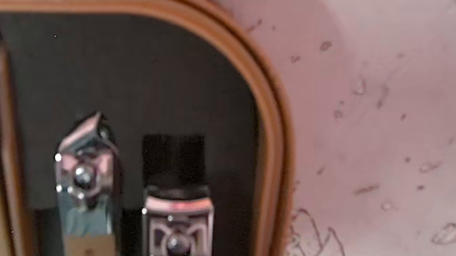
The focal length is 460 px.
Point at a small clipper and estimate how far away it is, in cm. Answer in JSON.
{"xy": [87, 175], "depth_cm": 8.5}
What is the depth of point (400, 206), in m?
0.105
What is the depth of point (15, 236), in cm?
8.7
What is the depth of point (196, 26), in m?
0.073
